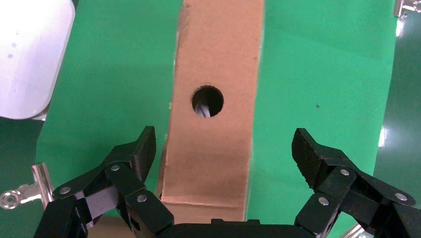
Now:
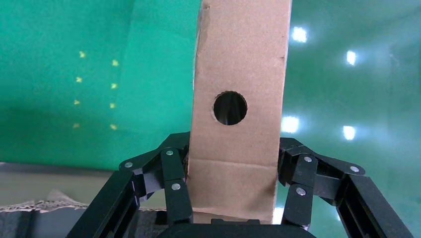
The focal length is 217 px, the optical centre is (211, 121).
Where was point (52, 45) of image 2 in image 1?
[138, 57]
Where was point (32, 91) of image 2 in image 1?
[114, 117]
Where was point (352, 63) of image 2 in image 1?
out of view
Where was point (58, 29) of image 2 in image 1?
[146, 36]
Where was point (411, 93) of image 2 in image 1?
out of view
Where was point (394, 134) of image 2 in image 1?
out of view
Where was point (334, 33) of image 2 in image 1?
out of view
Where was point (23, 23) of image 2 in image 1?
[108, 32]
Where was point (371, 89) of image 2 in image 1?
out of view
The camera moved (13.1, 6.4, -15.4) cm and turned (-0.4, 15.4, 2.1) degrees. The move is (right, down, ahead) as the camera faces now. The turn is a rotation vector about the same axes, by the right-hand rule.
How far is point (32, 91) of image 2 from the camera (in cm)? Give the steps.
In image 1: (114, 117)
Lens distortion: small
Without the rotation = (114, 117) rotated by (0.4, -15.4, -2.1) degrees = (32, 120)
Shift in y = 120 - 91 = 29 px
Pixels from centre = 120 - 121 = -1 px
Depth = (focal length * move down - pixels from centre * move ahead) / shift = (217 * 6.4 - (-1) * (-15.4)) / 29 = (1388.8 - 15.4) / 29 = 1373.4 / 29 = 47.4 cm
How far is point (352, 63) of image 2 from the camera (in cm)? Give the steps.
In image 1: out of view, so can't triangulate
Depth by eye: about 74.8 cm
